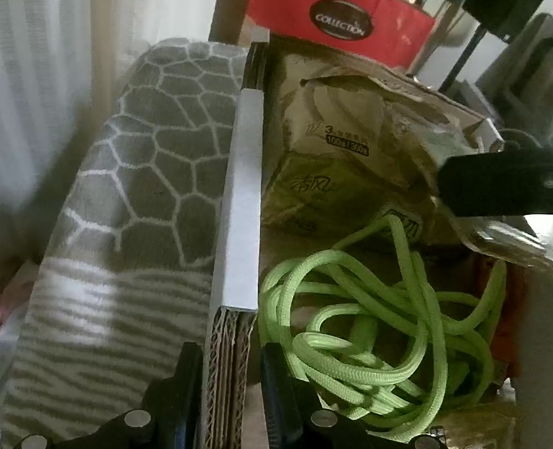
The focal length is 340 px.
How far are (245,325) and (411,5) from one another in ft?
2.131

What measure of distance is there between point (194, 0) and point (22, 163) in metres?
0.283

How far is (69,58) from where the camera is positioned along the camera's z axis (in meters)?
0.254

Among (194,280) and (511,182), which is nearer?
(511,182)

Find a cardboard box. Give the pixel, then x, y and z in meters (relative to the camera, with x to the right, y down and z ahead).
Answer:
[237,222], at (-0.010, -0.001, 0.091)

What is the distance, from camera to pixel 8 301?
13.61 inches

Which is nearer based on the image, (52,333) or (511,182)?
(511,182)

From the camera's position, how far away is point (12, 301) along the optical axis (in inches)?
13.70

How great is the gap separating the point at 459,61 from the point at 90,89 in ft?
3.335

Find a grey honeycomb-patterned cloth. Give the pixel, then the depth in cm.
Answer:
(146, 177), 16.9 cm

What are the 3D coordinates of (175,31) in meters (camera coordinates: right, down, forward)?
(-0.105, -0.225, 0.333)

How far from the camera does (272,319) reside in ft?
0.398

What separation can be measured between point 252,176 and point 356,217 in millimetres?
69

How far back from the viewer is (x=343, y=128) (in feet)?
0.459

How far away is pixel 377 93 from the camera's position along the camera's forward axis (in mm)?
157

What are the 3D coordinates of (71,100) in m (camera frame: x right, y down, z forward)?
(-0.208, -0.139, 0.296)

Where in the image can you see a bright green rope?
[372, 320]

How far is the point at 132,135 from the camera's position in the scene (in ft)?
0.603

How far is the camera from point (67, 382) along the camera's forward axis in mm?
101

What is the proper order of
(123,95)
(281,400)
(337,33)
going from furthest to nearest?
(337,33) → (123,95) → (281,400)
